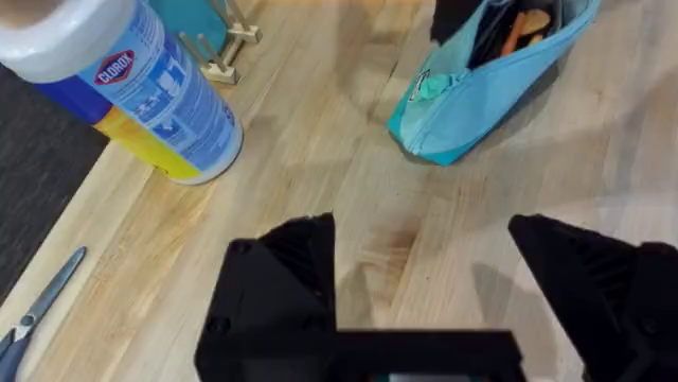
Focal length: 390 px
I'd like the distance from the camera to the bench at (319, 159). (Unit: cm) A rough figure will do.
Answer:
42
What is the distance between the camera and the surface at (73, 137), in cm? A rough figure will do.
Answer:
173
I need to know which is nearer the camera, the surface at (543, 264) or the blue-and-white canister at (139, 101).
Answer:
surface at (543, 264)
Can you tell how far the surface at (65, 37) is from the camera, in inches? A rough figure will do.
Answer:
10
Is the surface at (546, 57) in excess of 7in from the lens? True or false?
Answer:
true
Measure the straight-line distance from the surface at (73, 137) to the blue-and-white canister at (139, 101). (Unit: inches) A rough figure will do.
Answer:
69
